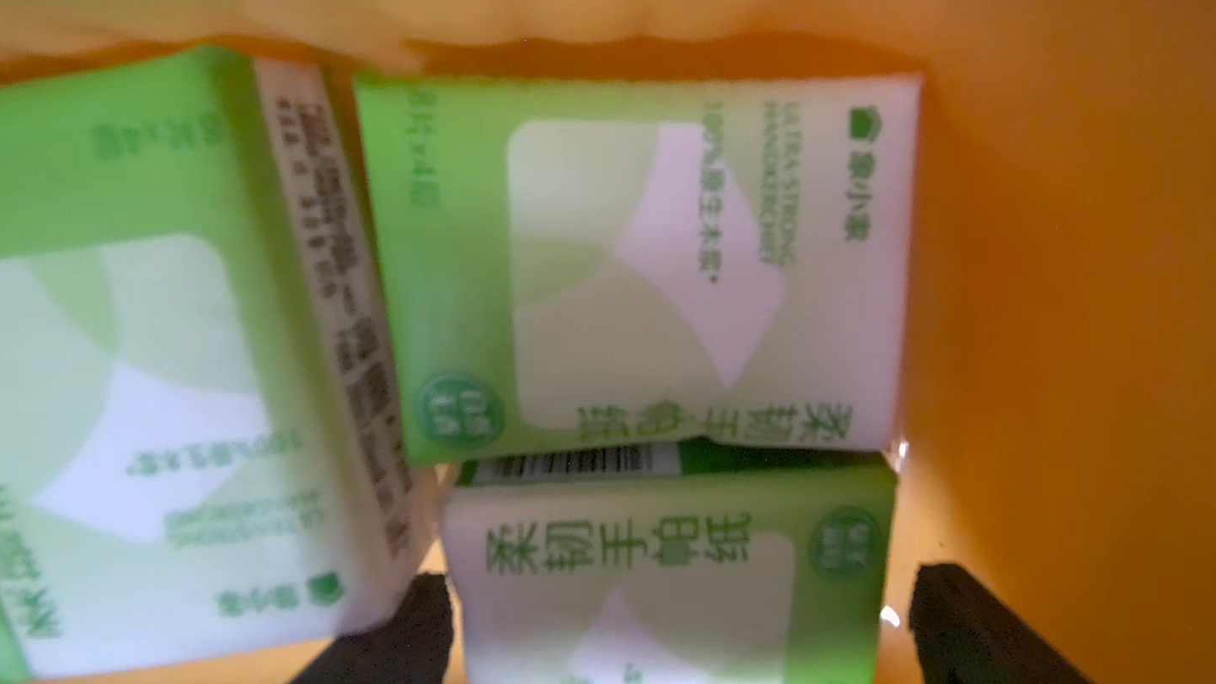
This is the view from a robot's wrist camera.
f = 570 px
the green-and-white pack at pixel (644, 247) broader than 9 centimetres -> no
